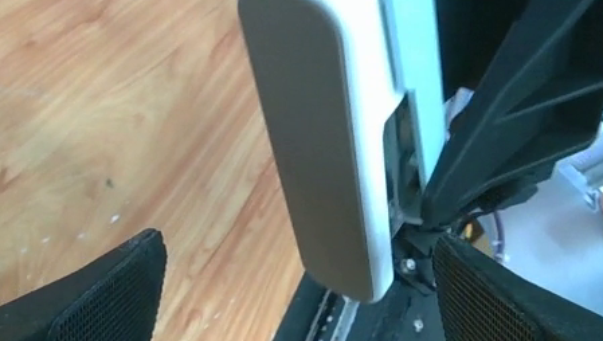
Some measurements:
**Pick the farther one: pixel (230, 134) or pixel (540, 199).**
pixel (540, 199)

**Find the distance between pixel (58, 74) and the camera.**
40.7 centimeters

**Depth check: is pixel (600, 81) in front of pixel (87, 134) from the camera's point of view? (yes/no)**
yes

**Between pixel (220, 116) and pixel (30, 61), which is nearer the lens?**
pixel (30, 61)

